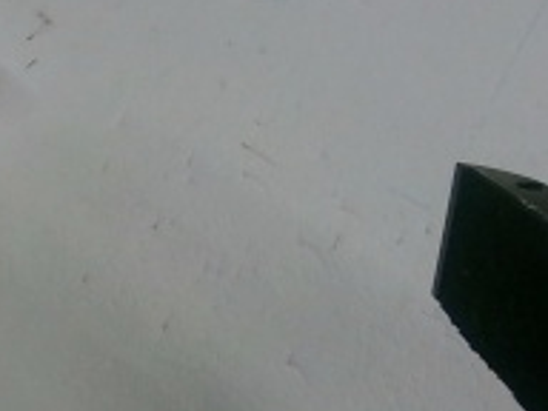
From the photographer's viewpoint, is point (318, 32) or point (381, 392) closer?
point (381, 392)

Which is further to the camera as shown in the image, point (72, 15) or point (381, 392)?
point (72, 15)

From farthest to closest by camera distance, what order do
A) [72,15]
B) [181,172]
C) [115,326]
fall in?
[72,15] > [181,172] > [115,326]

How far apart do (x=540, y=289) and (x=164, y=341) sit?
112 millimetres

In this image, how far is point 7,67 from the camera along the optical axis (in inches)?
8.53

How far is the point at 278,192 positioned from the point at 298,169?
0.012 metres

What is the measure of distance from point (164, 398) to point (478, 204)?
4.11 inches

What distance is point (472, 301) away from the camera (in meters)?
0.109

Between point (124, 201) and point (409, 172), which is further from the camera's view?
point (409, 172)

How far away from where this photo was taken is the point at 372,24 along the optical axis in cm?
25.0

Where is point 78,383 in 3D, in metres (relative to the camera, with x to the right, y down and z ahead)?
(-0.055, 0.051, 0.168)

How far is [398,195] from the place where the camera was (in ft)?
0.703

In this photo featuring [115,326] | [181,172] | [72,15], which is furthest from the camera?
[72,15]

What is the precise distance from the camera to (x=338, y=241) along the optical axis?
203 mm

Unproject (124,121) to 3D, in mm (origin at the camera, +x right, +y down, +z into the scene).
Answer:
(-52, -29, 213)

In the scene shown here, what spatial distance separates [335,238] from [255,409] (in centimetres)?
6.0

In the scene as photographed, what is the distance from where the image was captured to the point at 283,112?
224 mm

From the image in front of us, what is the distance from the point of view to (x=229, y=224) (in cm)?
20.0

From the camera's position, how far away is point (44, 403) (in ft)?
0.537

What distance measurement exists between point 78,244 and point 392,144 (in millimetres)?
112

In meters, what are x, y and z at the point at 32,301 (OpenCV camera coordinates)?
(-0.073, 0.029, 0.177)

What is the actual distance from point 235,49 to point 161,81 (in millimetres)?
31

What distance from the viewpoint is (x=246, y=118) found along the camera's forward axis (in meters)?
0.221
